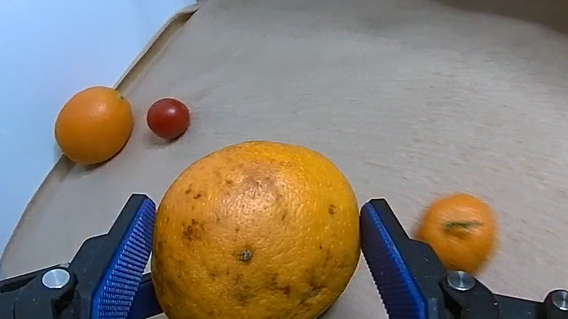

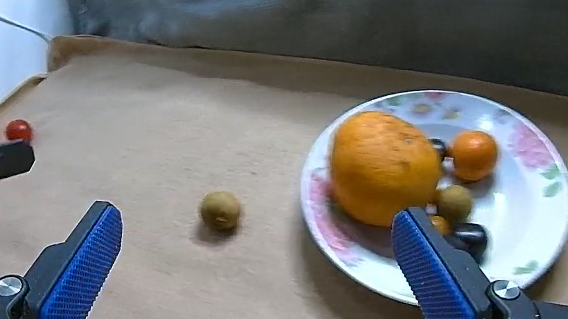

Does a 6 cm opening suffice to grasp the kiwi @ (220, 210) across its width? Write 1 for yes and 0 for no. 1
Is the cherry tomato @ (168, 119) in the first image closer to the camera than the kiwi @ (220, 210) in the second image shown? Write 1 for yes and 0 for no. 0
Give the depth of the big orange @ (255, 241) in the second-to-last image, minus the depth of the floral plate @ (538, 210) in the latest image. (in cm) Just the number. -8.9
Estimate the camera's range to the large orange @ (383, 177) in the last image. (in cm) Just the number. 19.6
